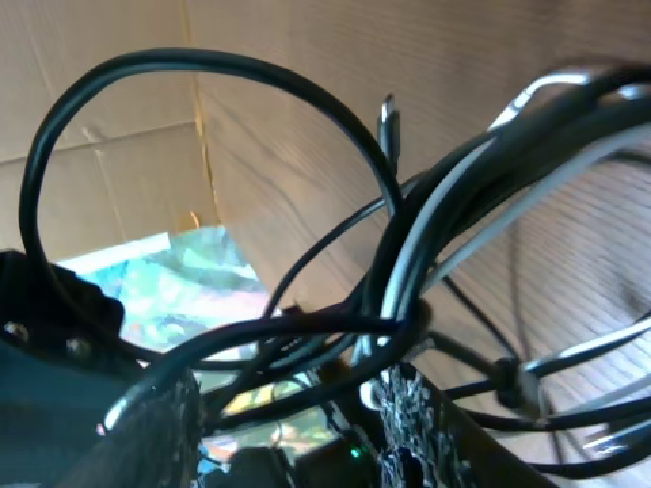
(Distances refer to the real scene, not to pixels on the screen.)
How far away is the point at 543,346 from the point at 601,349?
30 mm

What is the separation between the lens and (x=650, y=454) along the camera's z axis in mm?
193

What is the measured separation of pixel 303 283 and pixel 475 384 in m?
0.266

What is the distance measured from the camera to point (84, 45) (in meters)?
0.602

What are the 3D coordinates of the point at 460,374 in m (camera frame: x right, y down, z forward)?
(0.086, 0.085, 0.295)

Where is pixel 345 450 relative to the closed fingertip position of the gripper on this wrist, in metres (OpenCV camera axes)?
(0.027, 0.162, 0.327)

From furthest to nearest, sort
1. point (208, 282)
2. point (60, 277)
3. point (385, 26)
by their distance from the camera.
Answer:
point (208, 282) → point (385, 26) → point (60, 277)

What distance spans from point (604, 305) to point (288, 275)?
0.391 m

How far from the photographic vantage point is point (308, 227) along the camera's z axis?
454mm

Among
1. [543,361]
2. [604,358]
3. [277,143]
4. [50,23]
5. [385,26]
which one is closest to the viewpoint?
[604,358]

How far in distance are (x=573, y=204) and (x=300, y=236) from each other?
0.320 metres

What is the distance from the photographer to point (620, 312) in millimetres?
186

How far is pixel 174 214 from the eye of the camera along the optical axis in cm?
81.4

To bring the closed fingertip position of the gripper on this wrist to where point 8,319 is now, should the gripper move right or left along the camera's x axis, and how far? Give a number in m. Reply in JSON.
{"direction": "left", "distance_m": 0.098}

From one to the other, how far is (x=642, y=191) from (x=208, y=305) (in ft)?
2.964

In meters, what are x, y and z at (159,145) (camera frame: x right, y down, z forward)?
(-0.287, -0.169, 0.733)

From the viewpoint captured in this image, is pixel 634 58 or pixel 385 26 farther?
pixel 385 26

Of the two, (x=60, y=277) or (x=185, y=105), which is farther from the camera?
(x=185, y=105)

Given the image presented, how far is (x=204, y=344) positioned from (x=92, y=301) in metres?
0.097

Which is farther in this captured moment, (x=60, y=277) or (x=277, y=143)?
(x=277, y=143)

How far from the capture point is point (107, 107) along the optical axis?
2.170ft

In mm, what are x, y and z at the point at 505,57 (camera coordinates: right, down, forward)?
(77, -80, 196)

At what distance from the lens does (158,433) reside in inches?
2.88

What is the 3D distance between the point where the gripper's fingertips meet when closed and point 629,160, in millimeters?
151

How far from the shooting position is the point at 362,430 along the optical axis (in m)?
0.420

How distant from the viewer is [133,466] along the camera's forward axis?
0.208 feet

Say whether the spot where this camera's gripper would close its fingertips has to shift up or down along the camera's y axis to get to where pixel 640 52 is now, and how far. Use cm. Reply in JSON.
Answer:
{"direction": "up", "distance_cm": 9.7}
